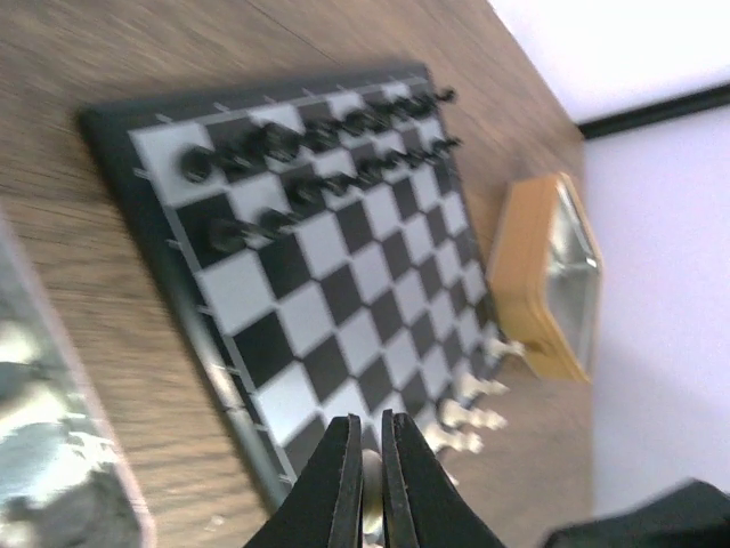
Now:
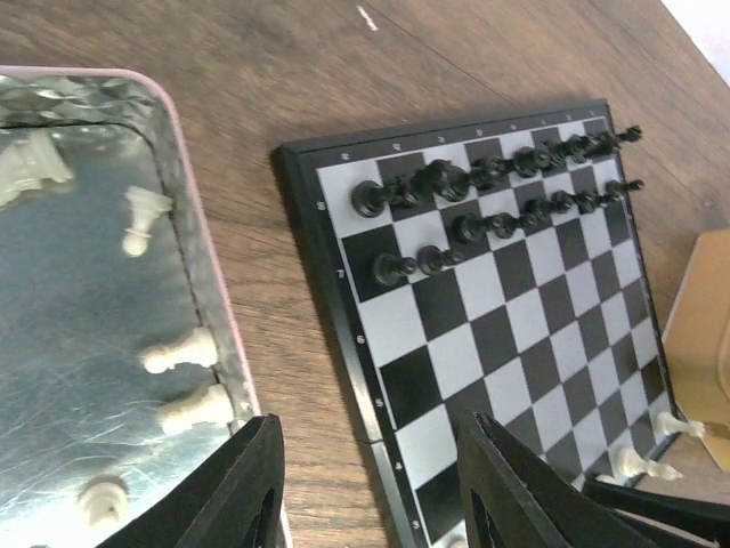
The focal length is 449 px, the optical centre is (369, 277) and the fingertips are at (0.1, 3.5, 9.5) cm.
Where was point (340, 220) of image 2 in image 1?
[167, 189]
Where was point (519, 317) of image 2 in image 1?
[363, 271]
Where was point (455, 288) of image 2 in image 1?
[297, 248]
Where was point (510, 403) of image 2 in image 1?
[361, 350]
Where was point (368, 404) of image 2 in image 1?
[224, 373]
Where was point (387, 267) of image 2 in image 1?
[224, 233]
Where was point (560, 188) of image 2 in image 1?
[391, 147]
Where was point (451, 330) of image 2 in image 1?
[297, 290]
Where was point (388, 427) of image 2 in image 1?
[243, 392]
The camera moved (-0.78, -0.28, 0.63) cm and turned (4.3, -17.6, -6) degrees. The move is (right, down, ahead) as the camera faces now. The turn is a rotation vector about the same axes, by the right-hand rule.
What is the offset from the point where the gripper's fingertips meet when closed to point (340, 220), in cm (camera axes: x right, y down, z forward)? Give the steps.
Same point in image 1: (167, 189)
Lens distortion: small, but the shift is too small to rely on once the turn is undone
Depth ≈ 20.6 cm
Right of the camera = (x − centre x) × depth ÷ focal length = (340 − 369) × 20.6 ÷ 449 = -1.3 cm
Down from the camera = (y − centre y) × depth ÷ focal length = (220 − 277) × 20.6 ÷ 449 = -2.6 cm
From the fingertips = (right, down, depth) − fingertips = (-1.3, -2.6, 20.6) − (0.1, 3.5, 9.5) = (-1.4, -6.1, 11.1) cm
Would the fingertips close on that exact spot? no
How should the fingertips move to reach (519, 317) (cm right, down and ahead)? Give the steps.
Same point in image 1: (363, 271)
Lens distortion: small, but the shift is too small to rely on once the turn is undone
Depth ≈ 26.8 cm
Right of the camera = (x − centre x) × depth ÷ focal length = (519 − 369) × 26.8 ÷ 449 = 9.0 cm
Down from the camera = (y − centre y) × depth ÷ focal length = (317 − 277) × 26.8 ÷ 449 = 2.4 cm
From the fingertips = (right, down, depth) − fingertips = (9.0, 2.4, 26.8) − (0.1, 3.5, 9.5) = (8.9, -1.1, 17.3) cm
Would the fingertips close on that exact spot? no
